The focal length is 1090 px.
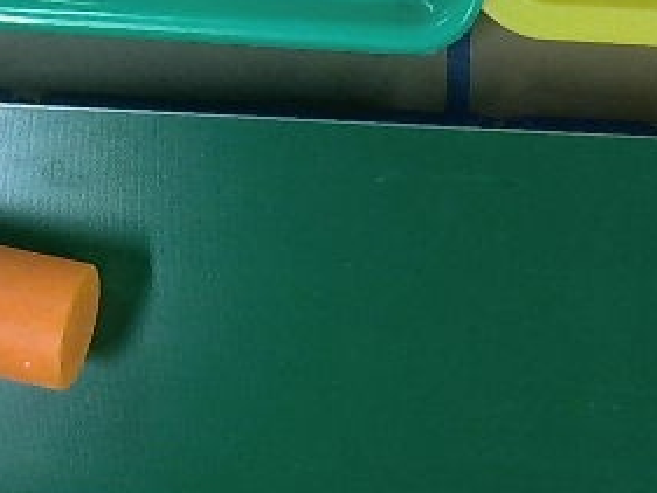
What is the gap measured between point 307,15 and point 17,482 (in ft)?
0.71

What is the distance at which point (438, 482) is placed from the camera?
0.42 meters

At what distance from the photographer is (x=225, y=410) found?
1.368ft

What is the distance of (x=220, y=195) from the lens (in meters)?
0.41

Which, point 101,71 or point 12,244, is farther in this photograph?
point 101,71

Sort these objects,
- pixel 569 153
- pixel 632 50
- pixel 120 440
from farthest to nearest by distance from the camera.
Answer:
pixel 632 50 > pixel 120 440 > pixel 569 153

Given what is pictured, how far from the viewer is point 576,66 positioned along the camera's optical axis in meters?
0.46

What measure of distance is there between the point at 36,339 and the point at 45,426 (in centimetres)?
5.5

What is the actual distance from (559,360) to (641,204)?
66 millimetres

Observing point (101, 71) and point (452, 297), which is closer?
point (452, 297)

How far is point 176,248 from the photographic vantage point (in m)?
0.41

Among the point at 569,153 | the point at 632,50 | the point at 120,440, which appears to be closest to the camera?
the point at 569,153

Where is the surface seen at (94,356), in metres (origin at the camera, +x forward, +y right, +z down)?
(0.418, -0.088, 0.042)

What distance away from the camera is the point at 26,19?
0.43m

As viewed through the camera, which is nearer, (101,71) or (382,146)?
(382,146)

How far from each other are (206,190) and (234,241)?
0.071 feet

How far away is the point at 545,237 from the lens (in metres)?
0.40

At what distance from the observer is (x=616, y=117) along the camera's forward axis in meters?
0.46

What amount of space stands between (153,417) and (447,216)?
0.444 feet

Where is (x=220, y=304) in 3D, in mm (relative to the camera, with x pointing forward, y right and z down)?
(411, -40, 22)

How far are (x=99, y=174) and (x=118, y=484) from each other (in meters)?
0.12

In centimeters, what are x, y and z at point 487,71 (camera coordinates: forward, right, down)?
(45.9, 6.8, -7.5)

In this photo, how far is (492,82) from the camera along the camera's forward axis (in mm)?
459
